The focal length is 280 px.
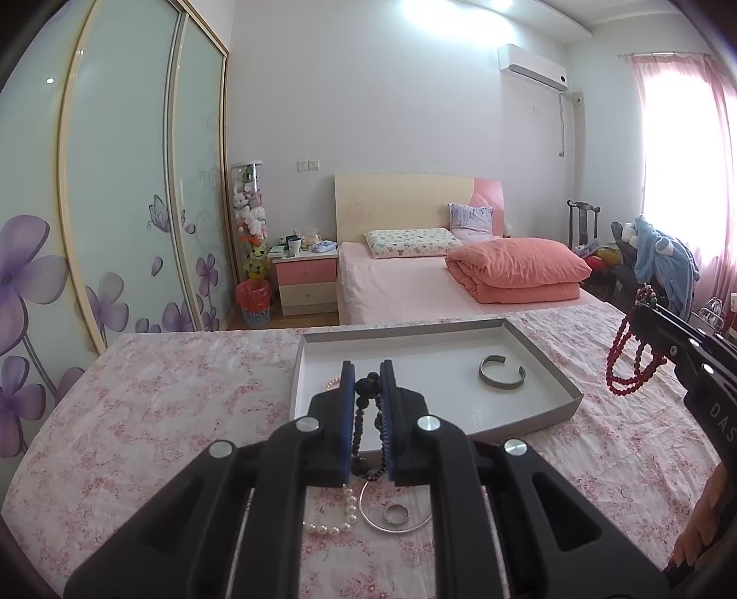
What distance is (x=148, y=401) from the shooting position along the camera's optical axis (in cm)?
28.5

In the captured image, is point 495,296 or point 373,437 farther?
point 495,296

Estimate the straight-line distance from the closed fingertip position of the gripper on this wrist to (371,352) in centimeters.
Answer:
27.5

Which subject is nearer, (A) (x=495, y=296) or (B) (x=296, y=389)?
(B) (x=296, y=389)

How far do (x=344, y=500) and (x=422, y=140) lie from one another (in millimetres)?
2416

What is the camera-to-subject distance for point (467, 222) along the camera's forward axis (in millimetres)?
2134

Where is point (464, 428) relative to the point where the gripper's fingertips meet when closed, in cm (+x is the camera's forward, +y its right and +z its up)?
(14.1, 10.4, -10.3)

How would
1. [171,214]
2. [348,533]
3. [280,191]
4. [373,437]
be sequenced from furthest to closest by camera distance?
1. [280,191]
2. [171,214]
3. [373,437]
4. [348,533]

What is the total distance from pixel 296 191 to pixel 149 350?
1936mm

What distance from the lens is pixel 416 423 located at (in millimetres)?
74

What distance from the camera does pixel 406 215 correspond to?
2.189 m

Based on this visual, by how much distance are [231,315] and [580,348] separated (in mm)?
2184

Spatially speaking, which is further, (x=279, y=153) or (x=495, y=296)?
(x=279, y=153)

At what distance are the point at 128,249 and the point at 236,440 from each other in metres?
1.101

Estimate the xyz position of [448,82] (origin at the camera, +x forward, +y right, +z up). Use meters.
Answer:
(1.836, 0.704, 1.891)

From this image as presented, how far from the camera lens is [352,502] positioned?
0.195m

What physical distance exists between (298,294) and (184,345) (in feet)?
5.328

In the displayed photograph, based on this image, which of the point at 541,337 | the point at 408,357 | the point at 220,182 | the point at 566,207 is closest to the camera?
the point at 408,357

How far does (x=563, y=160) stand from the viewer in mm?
2227

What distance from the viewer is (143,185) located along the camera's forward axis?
2.970ft

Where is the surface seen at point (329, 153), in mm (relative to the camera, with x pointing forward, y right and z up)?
(1994, -301, 1151)

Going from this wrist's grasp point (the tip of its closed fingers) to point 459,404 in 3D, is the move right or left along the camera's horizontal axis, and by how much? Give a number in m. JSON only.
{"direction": "right", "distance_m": 0.108}

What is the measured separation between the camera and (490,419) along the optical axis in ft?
0.916

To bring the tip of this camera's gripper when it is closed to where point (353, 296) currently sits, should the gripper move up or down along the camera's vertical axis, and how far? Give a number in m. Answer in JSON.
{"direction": "up", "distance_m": 0.058}

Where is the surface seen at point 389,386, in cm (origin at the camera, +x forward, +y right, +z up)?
(9.8, 0.8, -3.1)

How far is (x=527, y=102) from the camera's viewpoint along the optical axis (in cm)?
194.9

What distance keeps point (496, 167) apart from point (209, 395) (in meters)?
2.702
